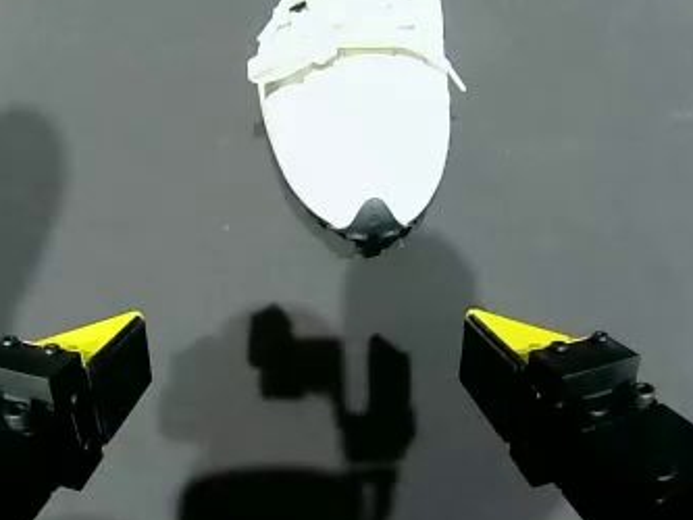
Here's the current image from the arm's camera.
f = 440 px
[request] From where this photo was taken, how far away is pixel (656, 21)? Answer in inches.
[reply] Around 11.0 inches.
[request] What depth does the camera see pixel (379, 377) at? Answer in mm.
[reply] Around 238 millimetres.
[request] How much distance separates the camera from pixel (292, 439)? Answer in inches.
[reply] Around 9.1 inches.
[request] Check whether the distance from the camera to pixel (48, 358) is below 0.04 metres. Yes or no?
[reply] No.
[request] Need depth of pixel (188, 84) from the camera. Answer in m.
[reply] Around 0.257 metres.
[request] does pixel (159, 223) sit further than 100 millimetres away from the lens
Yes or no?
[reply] Yes.
